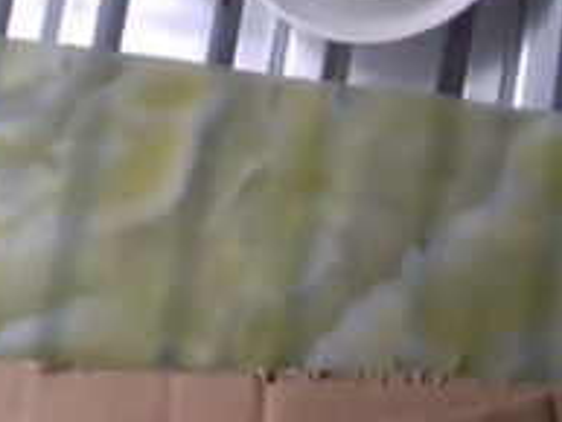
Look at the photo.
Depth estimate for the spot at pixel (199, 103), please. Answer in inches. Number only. 17.2
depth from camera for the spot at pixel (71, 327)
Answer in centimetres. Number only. 42.5
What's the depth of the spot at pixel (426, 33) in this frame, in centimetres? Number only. 43.8
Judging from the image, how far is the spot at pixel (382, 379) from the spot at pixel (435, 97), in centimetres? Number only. 9.5
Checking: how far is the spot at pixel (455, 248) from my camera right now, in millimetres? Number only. 421
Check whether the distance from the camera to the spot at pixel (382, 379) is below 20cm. No.
